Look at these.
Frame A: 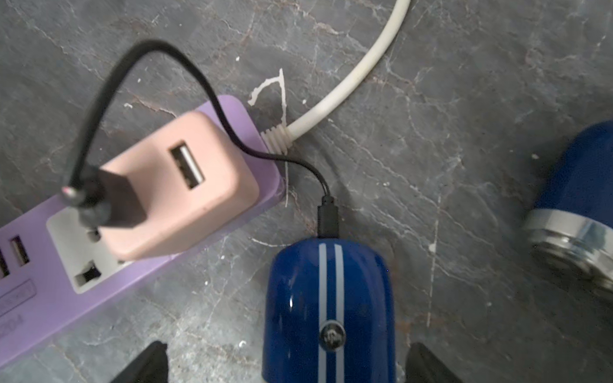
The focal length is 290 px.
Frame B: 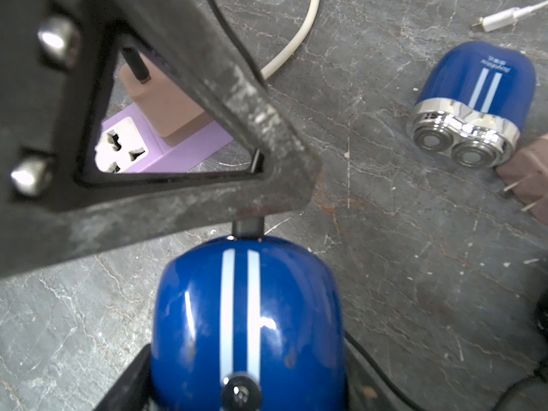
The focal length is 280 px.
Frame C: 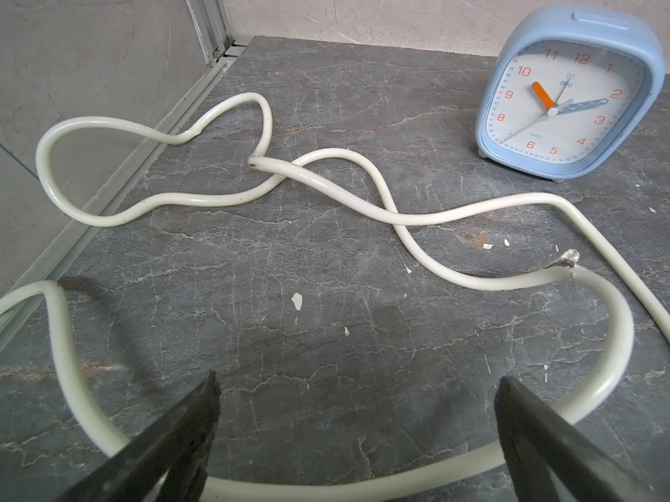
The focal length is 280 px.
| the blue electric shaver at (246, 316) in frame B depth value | 2.8 inches |
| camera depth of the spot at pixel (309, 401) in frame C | 5.7 inches |
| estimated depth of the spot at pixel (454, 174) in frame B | 7.4 inches |
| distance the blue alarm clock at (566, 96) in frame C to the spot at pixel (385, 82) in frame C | 6.9 inches |
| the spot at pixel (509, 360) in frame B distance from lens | 6.3 inches |
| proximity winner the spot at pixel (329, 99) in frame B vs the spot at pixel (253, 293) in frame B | The spot at pixel (253, 293) in frame B |
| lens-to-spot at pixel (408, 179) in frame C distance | 8.6 inches |
